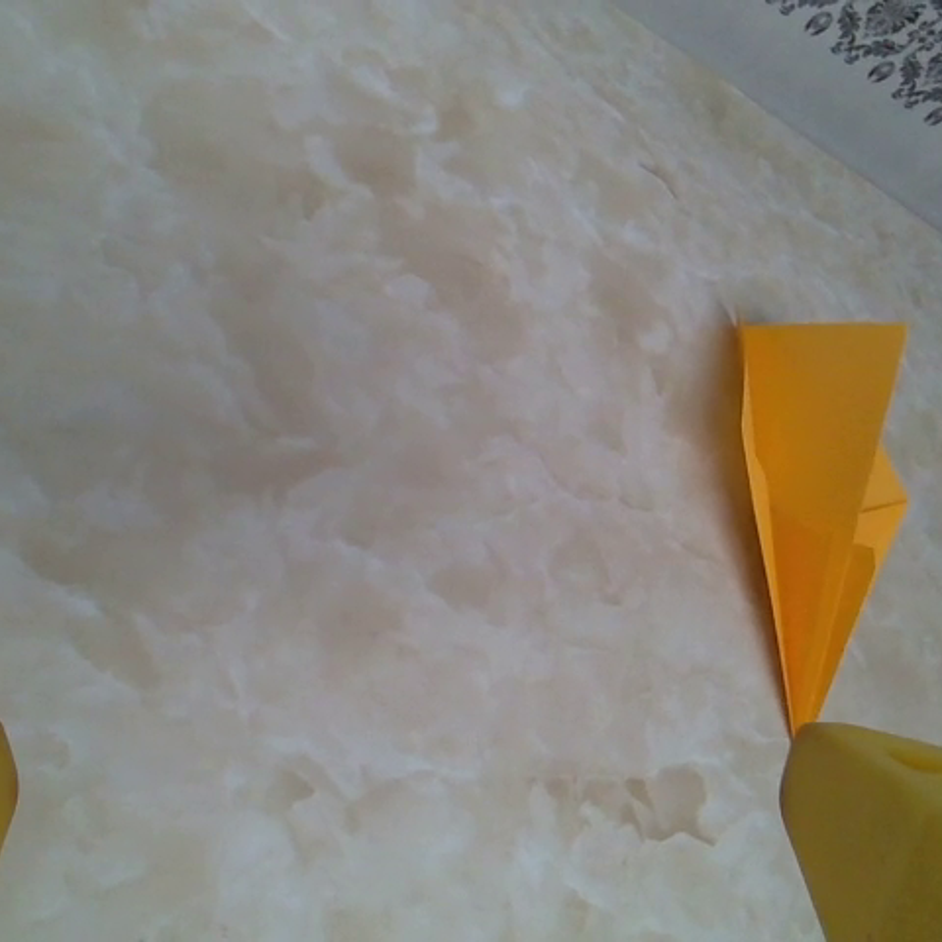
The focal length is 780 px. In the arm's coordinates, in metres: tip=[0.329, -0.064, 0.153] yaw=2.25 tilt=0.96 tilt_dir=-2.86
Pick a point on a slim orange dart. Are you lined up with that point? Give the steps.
Slim orange dart: pixel (817, 491)
Where the gripper would land if lowered straight down: (143, 778)
Gap right in the picture ≈ 0.263 m
Gap up in the picture ≈ 0.120 m
Picture right, in the arm's axes = (cos(yaw), sin(yaw)) = (cos(2.25), sin(2.25)) = (-0.628, 0.778)
Picture up, in the arm's axes = (-sin(yaw), cos(yaw)) = (-0.778, -0.628)
Move = gap right × picture right + gap up × picture up = 0.263 × (-0.628, 0.778) + 0.120 × (-0.778, -0.628) = (-0.259, 0.129) m
Goal = tip + move = (0.329, -0.064) + (-0.259, 0.129) = (0.070, 0.065) m
Distance to move = √((-0.259)² + 0.129²) = 0.289 m
Lined up (within 0.02 m)? 0.289 ≥ 0.02, so no
